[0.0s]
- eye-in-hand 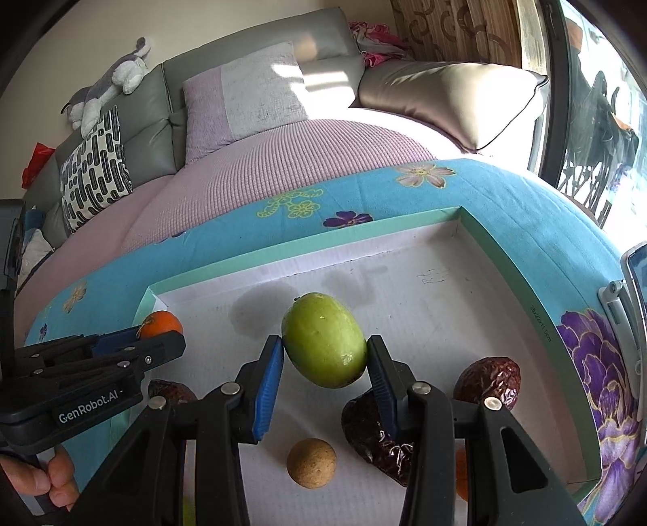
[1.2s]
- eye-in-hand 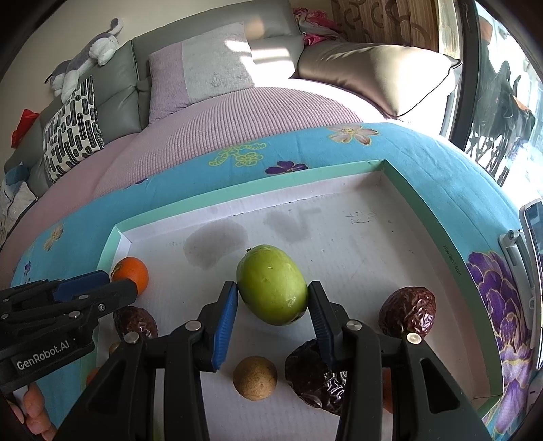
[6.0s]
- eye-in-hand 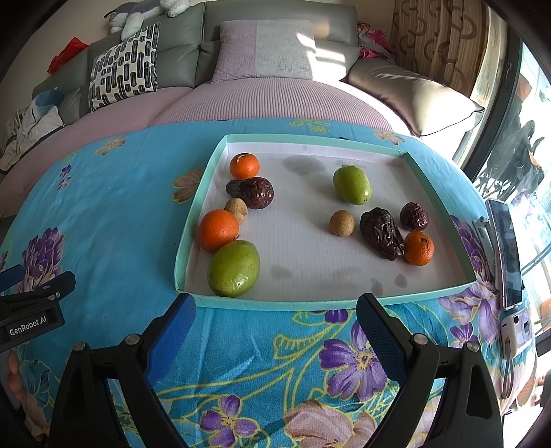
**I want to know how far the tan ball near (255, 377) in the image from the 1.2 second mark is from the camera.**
about 89 mm

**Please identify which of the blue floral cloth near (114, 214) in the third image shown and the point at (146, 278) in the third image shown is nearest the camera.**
the point at (146, 278) in the third image shown

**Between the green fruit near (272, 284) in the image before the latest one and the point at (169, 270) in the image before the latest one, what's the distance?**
about 111 mm

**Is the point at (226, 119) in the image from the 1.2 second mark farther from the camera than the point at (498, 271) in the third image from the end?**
yes

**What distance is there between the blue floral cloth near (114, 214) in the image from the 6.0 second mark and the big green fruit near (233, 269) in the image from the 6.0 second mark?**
about 207 mm

